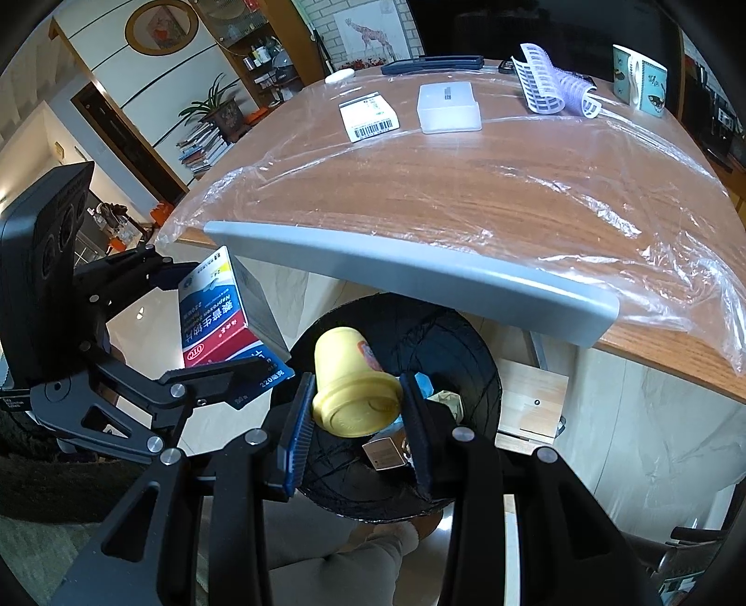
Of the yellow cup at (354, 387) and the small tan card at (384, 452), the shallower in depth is the yellow cup.
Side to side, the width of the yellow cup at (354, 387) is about three centimetres.
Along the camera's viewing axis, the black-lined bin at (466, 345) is twenty-eight centimetres out.
